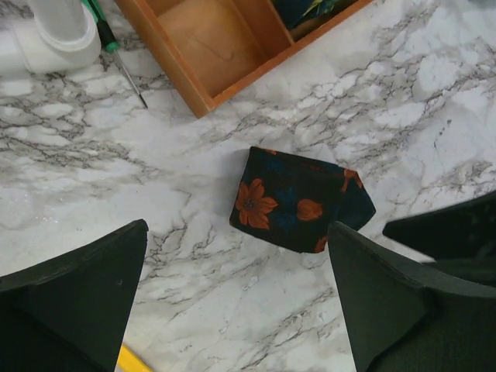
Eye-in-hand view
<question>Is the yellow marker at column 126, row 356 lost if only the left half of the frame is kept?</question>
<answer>no</answer>
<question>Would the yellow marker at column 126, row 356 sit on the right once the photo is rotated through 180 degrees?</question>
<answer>yes</answer>
